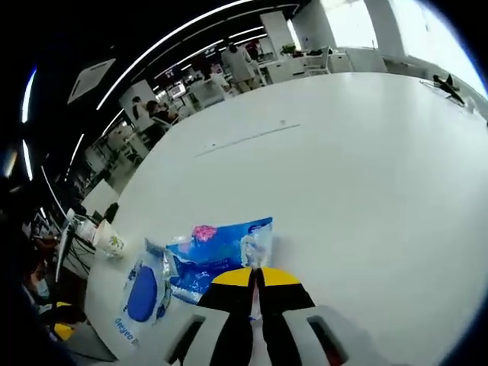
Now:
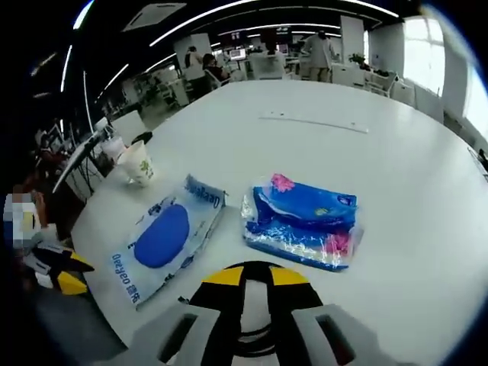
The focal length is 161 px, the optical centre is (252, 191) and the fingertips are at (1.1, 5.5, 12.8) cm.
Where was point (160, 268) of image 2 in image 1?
[146, 321]
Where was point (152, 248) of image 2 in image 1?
[138, 306]
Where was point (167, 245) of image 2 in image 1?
[146, 302]
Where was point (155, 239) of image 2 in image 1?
[137, 299]
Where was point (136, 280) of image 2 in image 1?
[136, 334]
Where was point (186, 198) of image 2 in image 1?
[149, 259]
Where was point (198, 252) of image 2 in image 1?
[166, 300]
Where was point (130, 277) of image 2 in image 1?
[132, 333]
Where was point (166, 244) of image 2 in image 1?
[145, 300]
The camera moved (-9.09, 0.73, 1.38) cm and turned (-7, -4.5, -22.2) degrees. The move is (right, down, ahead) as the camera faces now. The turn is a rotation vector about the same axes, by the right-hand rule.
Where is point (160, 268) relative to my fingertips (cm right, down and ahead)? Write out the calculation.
In image 1: (146, 321)
Lens distortion: too large to triangulate
Depth ≈ 16.7 cm
Right of the camera ≈ -11.9 cm
Down from the camera ≈ 10.0 cm
From the fingertips = (right, down, depth) - fingertips = (-11.9, 10.0, 16.7) - (1.1, 5.5, 12.8) = (-13.0, 4.5, 3.9) cm
If I closed now, would that point be between the fingertips? no
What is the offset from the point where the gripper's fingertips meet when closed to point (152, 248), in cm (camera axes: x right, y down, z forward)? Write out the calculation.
In image 1: (138, 306)
Lens distortion: too large to triangulate
Depth ≈ 18.5 cm
Right of the camera ≈ -13.9 cm
Down from the camera ≈ 8.0 cm
From the fingertips = (right, down, depth) - fingertips = (-13.9, 8.0, 18.5) - (1.1, 5.5, 12.8) = (-15.0, 2.5, 5.7) cm
If I closed now, would that point be between the fingertips? no
